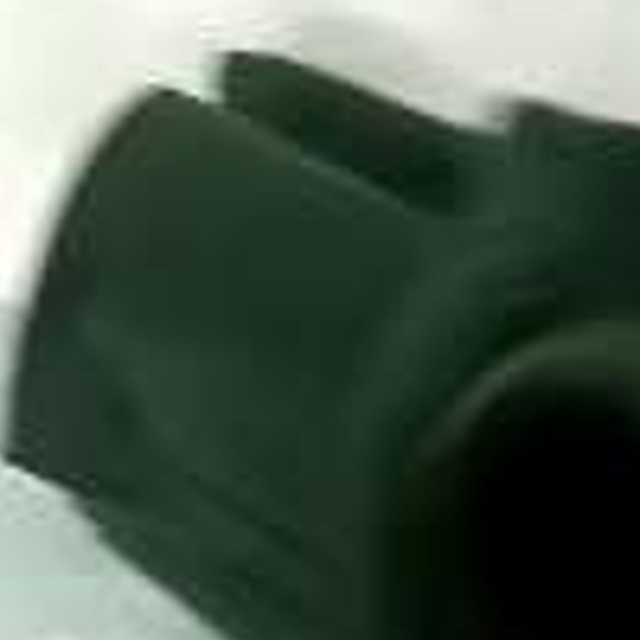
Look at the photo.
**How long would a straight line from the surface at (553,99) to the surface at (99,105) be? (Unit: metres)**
0.127m

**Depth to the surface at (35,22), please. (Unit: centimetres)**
38.2cm

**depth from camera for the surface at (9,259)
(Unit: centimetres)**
39.1cm

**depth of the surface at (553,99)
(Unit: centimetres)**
29.3cm

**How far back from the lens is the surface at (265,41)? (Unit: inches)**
13.3in

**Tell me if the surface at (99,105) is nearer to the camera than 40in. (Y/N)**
Y

